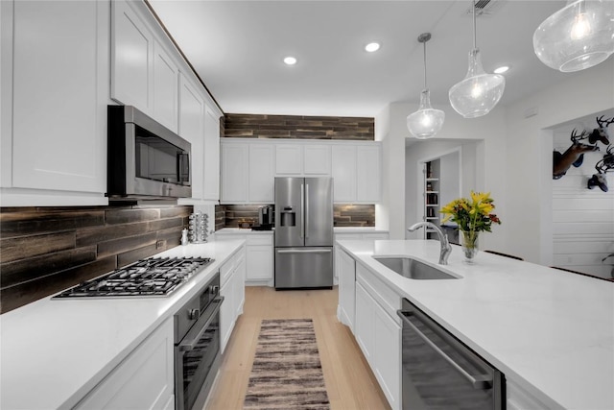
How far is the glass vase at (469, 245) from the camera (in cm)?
185.8
